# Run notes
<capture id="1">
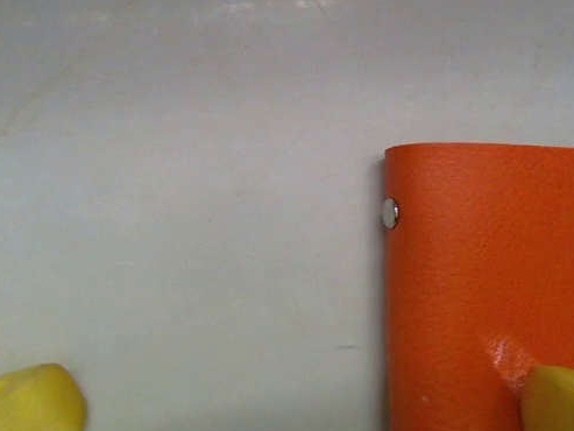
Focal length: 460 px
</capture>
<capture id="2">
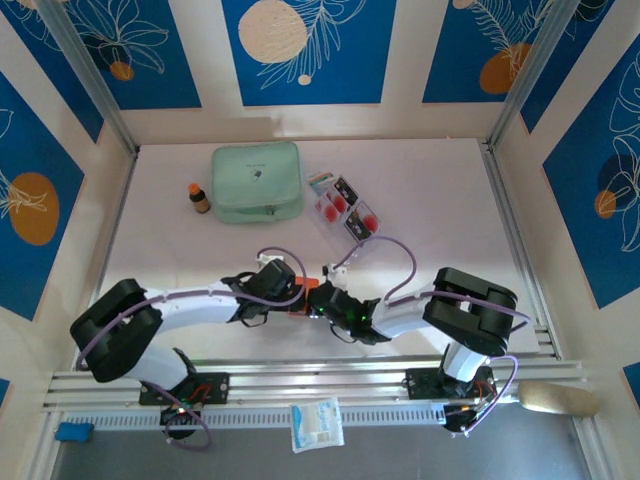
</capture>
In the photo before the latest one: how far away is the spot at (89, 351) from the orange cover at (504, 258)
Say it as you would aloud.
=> Nine centimetres.
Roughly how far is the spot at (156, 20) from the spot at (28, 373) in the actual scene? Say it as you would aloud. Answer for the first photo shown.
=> Eight centimetres.
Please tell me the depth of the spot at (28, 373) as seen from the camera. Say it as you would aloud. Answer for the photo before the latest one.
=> Nine centimetres.
